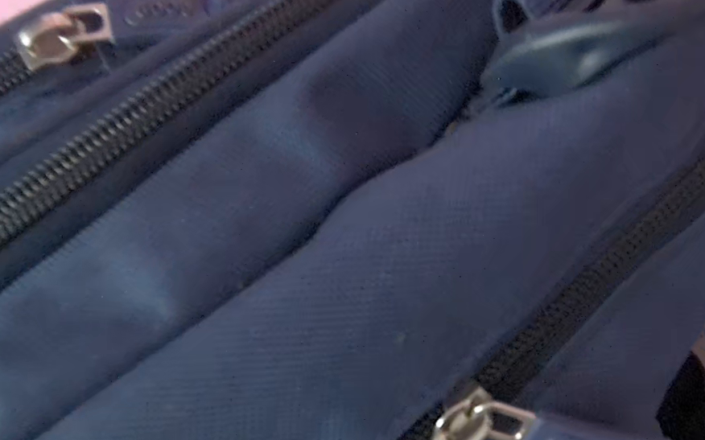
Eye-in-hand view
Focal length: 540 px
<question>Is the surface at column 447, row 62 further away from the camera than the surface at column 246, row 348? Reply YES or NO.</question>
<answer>YES</answer>
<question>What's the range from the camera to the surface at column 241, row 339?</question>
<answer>roughly 9.4 cm</answer>
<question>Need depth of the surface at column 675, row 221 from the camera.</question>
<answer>roughly 10.1 cm</answer>
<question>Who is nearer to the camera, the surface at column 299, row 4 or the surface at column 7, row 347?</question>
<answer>the surface at column 7, row 347</answer>
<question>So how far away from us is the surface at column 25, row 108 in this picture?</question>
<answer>roughly 12.8 cm</answer>
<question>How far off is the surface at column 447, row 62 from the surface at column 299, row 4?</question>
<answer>roughly 3.4 cm</answer>
